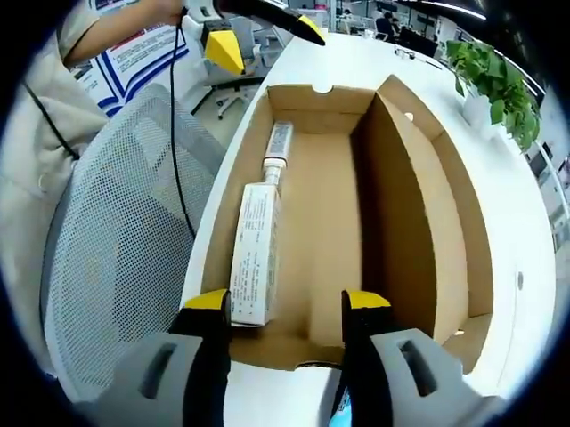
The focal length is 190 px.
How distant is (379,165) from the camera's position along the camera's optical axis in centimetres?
20.0

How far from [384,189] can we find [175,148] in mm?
273

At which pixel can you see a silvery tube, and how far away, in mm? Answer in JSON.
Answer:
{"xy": [278, 141], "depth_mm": 237}

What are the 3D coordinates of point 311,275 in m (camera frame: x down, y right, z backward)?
(0.067, 0.026, -0.183)

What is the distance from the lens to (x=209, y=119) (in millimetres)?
1662

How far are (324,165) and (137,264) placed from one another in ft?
0.906

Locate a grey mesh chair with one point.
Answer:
(116, 258)

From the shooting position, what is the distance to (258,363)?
3.13 inches

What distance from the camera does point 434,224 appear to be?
0.112 metres

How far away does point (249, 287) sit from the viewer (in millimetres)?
128

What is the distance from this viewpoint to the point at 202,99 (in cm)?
179.7

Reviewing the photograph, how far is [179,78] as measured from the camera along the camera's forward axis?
1301 mm

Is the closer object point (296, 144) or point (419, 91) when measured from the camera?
point (296, 144)

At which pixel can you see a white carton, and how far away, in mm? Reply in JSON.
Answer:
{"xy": [254, 253], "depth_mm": 139}

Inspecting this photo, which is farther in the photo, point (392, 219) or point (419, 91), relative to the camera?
point (419, 91)

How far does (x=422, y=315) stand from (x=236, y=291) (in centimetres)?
13.9

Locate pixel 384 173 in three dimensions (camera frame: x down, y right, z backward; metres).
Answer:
(-0.041, 0.111, -0.189)

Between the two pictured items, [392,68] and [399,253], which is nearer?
[399,253]

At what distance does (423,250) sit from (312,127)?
0.762ft

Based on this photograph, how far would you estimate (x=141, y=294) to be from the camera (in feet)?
0.526
